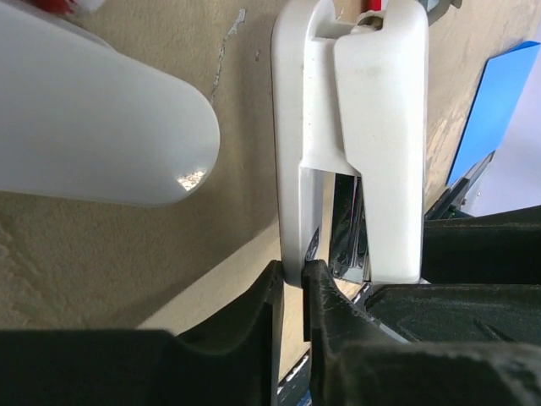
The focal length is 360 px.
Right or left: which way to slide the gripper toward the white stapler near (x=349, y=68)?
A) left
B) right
B
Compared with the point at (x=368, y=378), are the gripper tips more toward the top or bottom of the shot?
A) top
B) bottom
A
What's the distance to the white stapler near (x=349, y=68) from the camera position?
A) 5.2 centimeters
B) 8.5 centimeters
B
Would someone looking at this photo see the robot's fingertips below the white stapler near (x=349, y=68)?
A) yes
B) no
A
